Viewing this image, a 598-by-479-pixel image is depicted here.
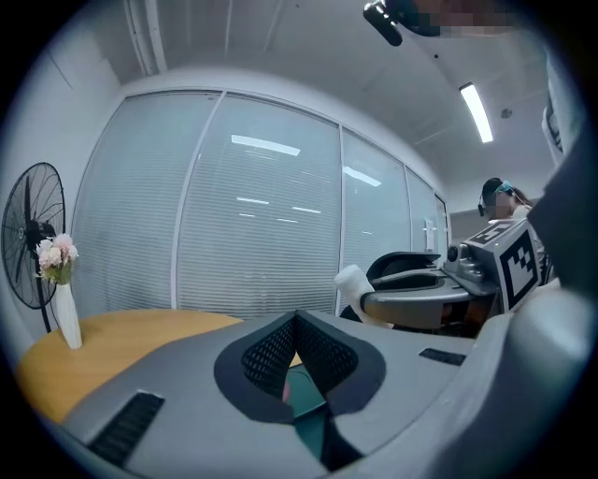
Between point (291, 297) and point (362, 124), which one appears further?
point (362, 124)

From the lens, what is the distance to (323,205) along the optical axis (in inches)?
42.35

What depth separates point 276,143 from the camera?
3.144 feet

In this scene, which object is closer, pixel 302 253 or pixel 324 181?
pixel 302 253

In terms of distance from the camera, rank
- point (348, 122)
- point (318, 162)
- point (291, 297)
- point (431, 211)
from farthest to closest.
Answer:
1. point (431, 211)
2. point (348, 122)
3. point (318, 162)
4. point (291, 297)

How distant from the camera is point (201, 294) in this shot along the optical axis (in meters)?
0.71

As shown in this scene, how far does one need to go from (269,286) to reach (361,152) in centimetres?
157.1

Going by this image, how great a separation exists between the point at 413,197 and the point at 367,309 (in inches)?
90.92

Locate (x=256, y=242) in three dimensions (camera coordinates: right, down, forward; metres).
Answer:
(-0.275, 0.021, 0.861)

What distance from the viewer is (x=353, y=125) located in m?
1.35

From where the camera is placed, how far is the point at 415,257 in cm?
39.6

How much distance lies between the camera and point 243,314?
78.9 cm

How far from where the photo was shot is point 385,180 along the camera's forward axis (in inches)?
56.31

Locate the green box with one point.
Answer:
(305, 393)

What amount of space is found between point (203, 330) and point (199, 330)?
0.02 m

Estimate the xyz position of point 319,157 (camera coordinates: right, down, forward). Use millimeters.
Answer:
(160, -698, 1099)

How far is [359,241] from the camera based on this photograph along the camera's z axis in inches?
47.03

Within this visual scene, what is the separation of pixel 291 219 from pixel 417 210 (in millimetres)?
1929
